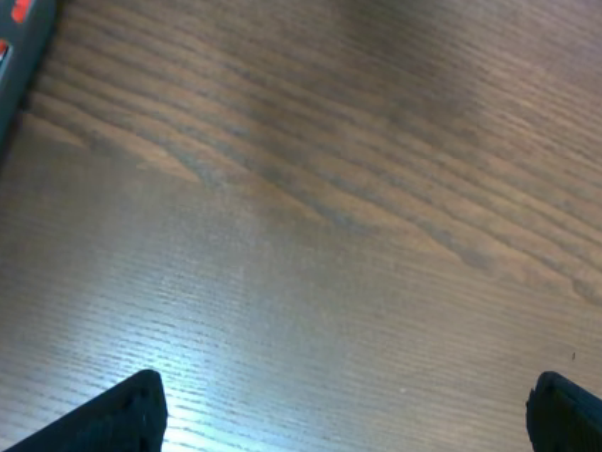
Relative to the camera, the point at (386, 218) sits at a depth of 27.2 cm.
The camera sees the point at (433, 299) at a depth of 27.4 cm.
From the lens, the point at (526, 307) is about 28.0 cm away.
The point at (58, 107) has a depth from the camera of 25.5 cm.
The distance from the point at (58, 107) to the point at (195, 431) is 18.9 cm.
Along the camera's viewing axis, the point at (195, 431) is 26.0 cm out.
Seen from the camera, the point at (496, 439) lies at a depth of 27.7 cm.
